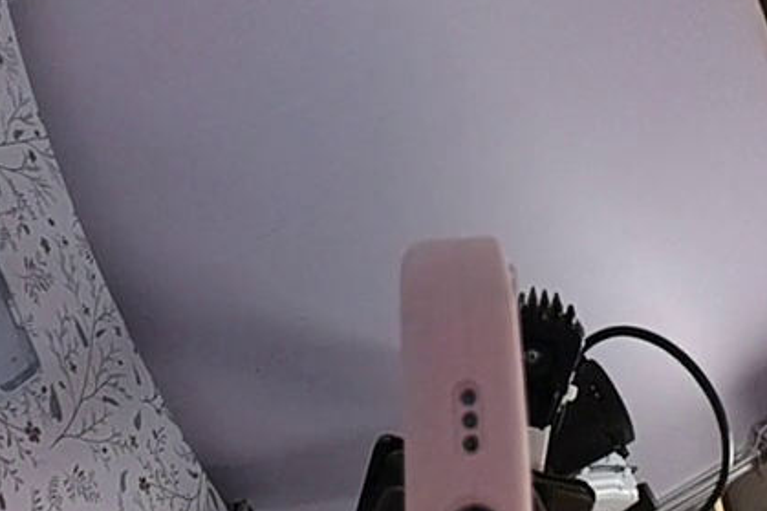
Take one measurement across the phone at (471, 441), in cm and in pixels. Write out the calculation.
Actual size ≈ 1.2 cm
Opposite edges: (404, 442), (525, 441)
Size in the image = √((525 − 404)² + (442 − 441)²) = 121 px
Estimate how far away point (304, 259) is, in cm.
71.6
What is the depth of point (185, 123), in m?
0.679
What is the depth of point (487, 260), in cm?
6.8
